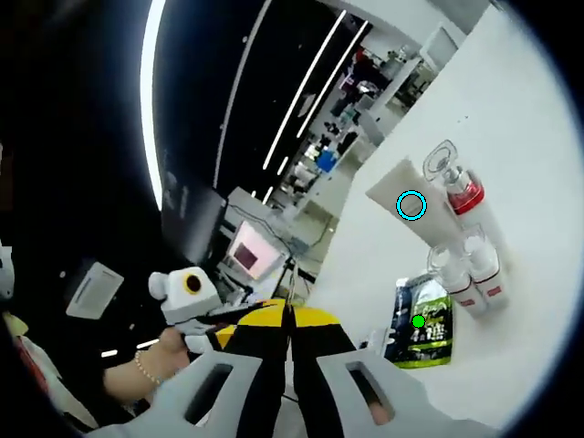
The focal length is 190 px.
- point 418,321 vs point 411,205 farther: Point 418,321
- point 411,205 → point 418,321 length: 0.177 m
